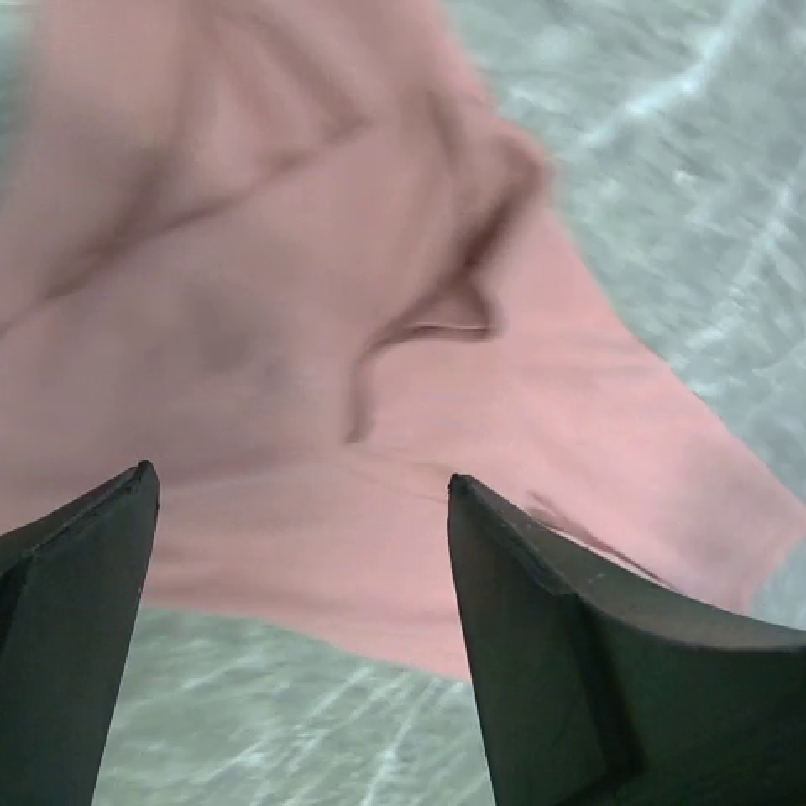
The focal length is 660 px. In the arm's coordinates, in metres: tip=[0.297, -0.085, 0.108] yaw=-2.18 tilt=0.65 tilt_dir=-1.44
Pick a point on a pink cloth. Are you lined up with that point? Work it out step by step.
Pink cloth: pixel (274, 269)
Spot straight below the gripper: (173, 347)
Gap right in the image ≈ 0.037 m
Gap up in the image ≈ 0.024 m
Image right, in the arm's axes = (cos(yaw), sin(yaw)) = (cos(-2.18), sin(-2.18)) = (-0.572, -0.820)
Image up, in the arm's axes = (-sin(yaw), cos(yaw)) = (0.820, -0.572)
Move = gap right × image right + gap up × image up = 0.037 × (-0.572, -0.820) + 0.024 × (0.820, -0.572) = (-0.001, -0.044) m
Goal = tip + move = (0.297, -0.085) + (-0.001, -0.044) = (0.296, -0.129) m
Distance to move = √((-0.001)² + (-0.044)²) = 0.044 m
Lined up (within 0.02 m)? 0.044 ≥ 0.02, so no
